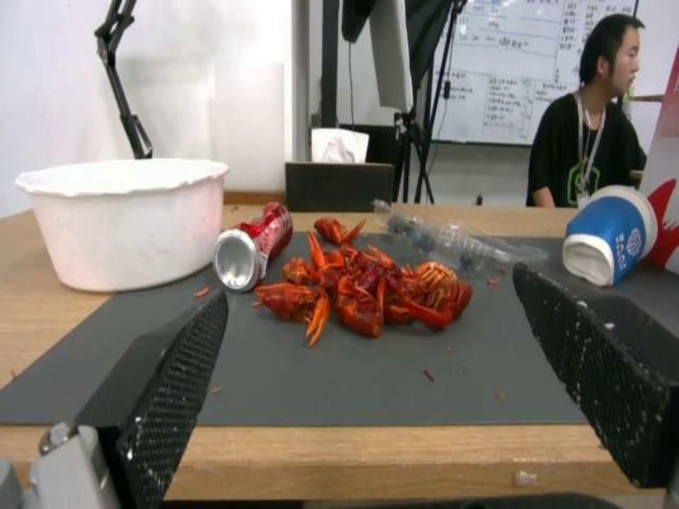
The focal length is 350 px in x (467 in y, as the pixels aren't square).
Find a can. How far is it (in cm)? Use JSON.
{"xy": [246, 246], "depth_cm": 37.6}
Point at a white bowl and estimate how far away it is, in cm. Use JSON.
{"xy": [135, 223], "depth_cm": 35.8}
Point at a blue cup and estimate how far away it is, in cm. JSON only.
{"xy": [612, 234], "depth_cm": 44.6}
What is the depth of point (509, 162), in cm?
277.9
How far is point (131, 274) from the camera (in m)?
0.377
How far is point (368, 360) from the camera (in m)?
0.292
